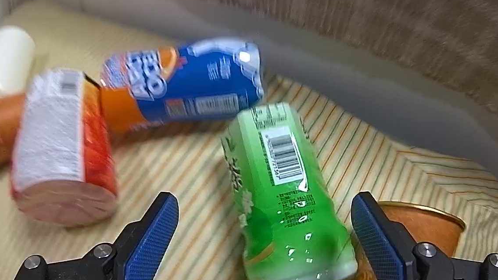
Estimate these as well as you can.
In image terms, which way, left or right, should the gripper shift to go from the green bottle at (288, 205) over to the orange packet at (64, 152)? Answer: left
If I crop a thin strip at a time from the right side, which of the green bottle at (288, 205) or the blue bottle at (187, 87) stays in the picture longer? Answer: the blue bottle
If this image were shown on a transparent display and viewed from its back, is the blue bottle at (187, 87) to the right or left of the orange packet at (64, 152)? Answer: left
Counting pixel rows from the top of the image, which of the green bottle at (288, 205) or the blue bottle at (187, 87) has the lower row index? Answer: the blue bottle
